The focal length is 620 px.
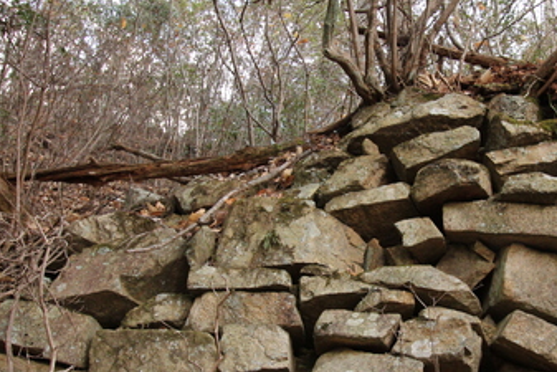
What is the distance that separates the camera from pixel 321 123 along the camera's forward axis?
412 inches

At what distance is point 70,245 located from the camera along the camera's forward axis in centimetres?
488

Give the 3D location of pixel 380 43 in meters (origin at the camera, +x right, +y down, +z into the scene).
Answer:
(1.04, -1.43, 6.16)

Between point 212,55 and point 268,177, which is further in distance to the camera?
point 212,55

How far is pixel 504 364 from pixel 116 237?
3.04 m

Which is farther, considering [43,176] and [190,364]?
[43,176]

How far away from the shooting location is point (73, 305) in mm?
4401

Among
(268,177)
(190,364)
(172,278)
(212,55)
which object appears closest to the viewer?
(190,364)

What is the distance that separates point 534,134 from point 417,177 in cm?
96

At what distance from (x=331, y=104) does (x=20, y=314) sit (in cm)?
787

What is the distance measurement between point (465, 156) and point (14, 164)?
4220 millimetres

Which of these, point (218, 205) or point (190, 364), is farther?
point (218, 205)

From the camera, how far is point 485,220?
4096mm

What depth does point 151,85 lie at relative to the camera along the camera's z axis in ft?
32.9

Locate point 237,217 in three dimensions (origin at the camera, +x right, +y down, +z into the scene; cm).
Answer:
(-29, 24, 466)

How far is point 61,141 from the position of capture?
7.18 meters

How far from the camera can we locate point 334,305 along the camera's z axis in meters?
3.94

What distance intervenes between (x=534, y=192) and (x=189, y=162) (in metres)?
3.23

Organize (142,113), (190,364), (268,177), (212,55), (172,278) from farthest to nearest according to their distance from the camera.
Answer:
(212,55), (142,113), (268,177), (172,278), (190,364)

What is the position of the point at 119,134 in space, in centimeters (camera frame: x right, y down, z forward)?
(-200, -65, 836)

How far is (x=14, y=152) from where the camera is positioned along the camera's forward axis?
644 cm

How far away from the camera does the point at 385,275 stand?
13.1 ft

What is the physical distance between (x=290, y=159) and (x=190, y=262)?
1609 millimetres
